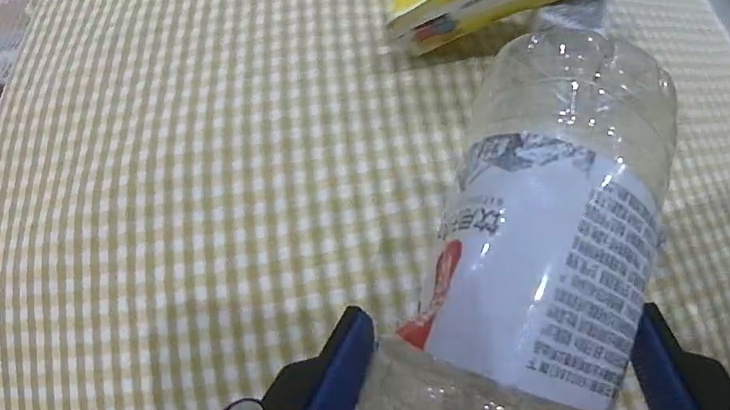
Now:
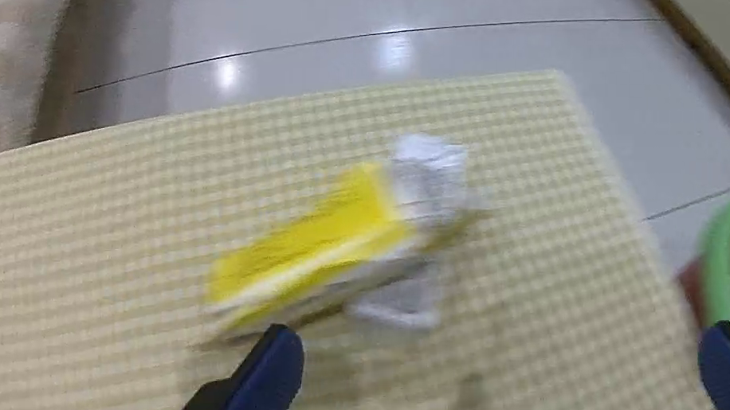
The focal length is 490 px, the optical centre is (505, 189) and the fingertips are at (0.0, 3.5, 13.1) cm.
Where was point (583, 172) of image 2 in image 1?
[696, 9]
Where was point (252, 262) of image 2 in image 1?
out of view
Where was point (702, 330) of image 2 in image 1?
out of view
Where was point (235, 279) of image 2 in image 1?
out of view
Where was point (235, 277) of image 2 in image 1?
out of view
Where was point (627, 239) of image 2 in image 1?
out of view
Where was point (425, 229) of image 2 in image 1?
out of view
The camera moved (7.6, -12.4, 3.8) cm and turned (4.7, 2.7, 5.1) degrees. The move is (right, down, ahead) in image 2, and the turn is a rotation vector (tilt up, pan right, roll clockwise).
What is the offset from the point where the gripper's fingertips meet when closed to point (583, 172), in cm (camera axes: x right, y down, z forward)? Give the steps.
Same point in image 1: (696, 9)
Lens distortion: too large to triangulate
Depth ≈ 36.3 cm
Right of the camera = (x - centre x) × depth / focal length = (583 - 505) × 36.3 / 490 = 5.8 cm
Down from the camera = (y - centre y) × depth / focal length = (172 - 189) × 36.3 / 490 = -1.3 cm
Offset = (right, down, depth) - fingertips = (5.8, -1.3, 36.3) - (0.0, 3.5, 13.1) = (5.8, -4.8, 23.2) cm
Would the fingertips close on that exact spot? no
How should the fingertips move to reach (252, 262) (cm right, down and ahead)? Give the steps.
Same point in image 1: out of view, so can't triangulate
Depth ≈ 21.2 cm
Right of the camera ≈ -12.2 cm
Down from the camera ≈ 3.5 cm
Offset = (right, down, depth) - fingertips = (-12.2, 3.5, 21.2) - (0.0, 3.5, 13.1) = (-12.2, 0.0, 8.1) cm
Would the fingertips close on that exact spot? no
